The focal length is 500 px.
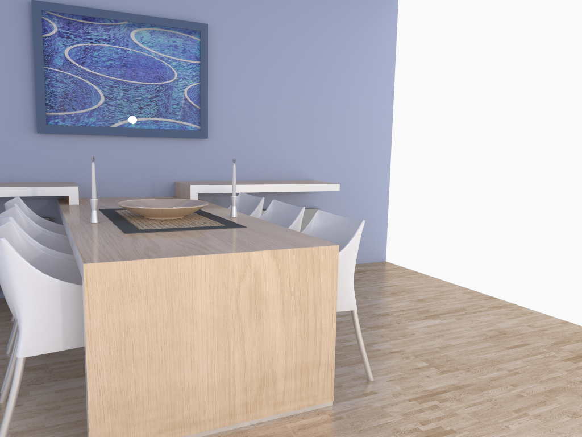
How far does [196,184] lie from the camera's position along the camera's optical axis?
3.87 m

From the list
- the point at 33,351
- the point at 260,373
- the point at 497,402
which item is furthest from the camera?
the point at 497,402

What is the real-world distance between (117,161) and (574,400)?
334 centimetres

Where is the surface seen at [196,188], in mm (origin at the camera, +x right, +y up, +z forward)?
(-699, 222, 3747)

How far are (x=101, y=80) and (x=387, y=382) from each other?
9.50 feet

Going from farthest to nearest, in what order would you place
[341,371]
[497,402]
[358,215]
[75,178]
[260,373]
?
[358,215] > [75,178] > [341,371] > [497,402] > [260,373]

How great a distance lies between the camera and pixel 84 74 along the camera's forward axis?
3.67m

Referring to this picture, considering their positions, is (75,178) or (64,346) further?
(75,178)

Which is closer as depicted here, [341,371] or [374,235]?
[341,371]

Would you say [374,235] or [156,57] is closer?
[156,57]

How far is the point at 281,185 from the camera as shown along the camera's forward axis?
4.06 meters

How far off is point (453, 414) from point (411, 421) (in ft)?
0.69

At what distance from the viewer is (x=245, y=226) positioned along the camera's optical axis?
2.55 m

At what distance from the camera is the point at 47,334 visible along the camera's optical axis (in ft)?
5.92

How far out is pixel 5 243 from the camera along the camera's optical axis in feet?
5.63

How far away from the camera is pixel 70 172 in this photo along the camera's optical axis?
377cm

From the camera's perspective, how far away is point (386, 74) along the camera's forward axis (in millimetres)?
4920

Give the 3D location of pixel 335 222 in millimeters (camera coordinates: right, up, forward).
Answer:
(236, -23, 2669)

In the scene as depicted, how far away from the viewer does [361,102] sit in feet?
15.9

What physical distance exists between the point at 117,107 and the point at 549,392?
3334 mm

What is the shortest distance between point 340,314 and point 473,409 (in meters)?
1.34

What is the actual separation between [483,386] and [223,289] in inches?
55.4

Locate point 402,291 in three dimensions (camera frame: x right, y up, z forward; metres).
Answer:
(0.90, -0.59, 4.10)
